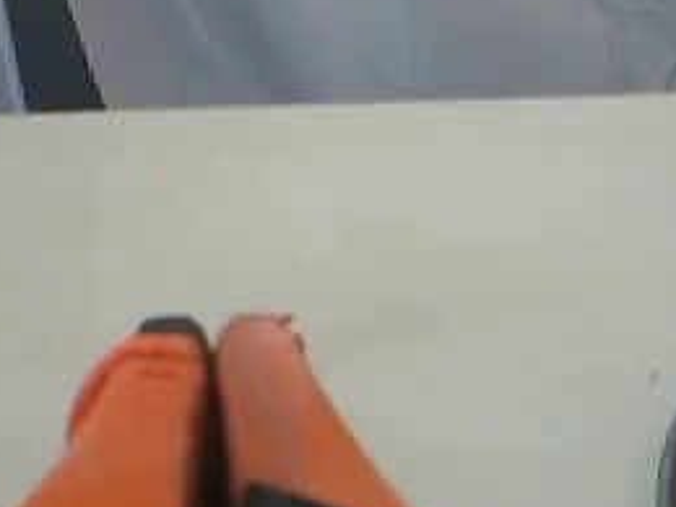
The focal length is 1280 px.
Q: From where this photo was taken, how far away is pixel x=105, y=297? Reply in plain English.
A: That's 58.4 centimeters.
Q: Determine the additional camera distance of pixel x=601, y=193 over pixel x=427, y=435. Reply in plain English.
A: by 14.0 centimeters
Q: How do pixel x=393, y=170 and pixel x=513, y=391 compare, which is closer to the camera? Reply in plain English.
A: I'd say pixel x=513, y=391.
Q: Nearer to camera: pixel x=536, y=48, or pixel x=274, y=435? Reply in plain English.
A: Should be pixel x=274, y=435.
